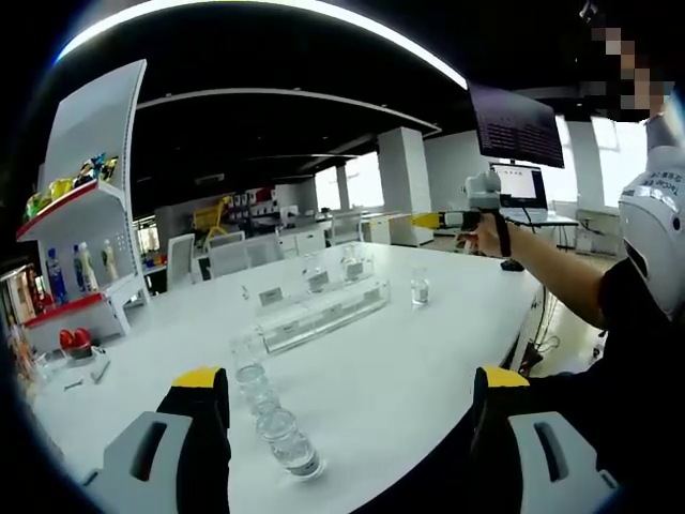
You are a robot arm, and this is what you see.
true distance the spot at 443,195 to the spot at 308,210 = 351.6 cm
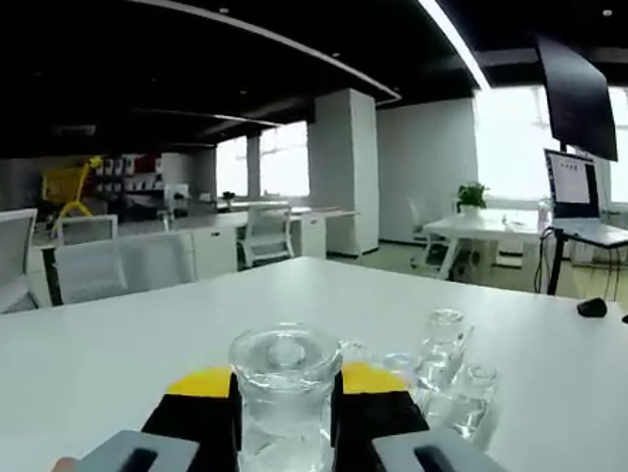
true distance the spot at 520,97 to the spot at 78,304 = 556.3 cm
